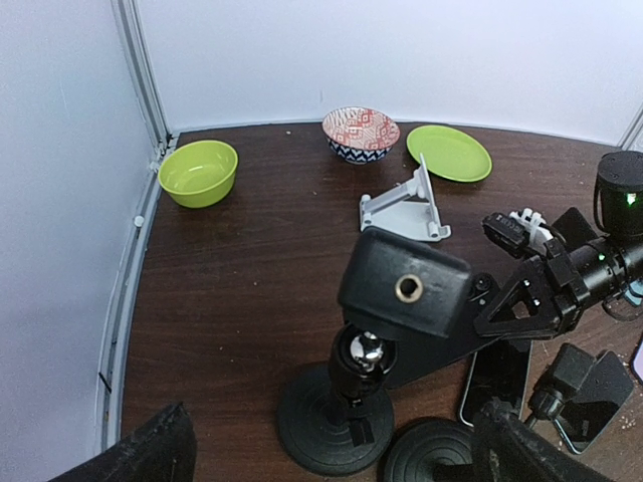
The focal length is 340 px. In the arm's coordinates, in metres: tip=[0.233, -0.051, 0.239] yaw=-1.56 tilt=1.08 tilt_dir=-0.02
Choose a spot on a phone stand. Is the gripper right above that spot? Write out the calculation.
Phone stand: at (405, 291)
Spot straight below the gripper: (319, 456)
Error right in the image ≈ 0.018 m
Error up in the image ≈ 0.033 m
Image right, in the arm's axes = (cos(yaw), sin(yaw)) = (cos(-1.56), sin(-1.56)) = (0.011, -1.000)
Image up, in the arm's axes = (-sin(yaw), cos(yaw)) = (1.000, 0.011)
Move = error right · image right + error up · image up = 0.018 · (0.011, -1.000) + 0.033 · (1.000, 0.011) = (0.033, -0.018) m
New position = tip + move = (0.233, -0.051) + (0.033, -0.018) = (0.266, -0.069) m
Distance to move = √(0.033² + (-0.018)²) = 0.038 m
Lined up (within 0.02 m)? 0.038 ≥ 0.02, so no
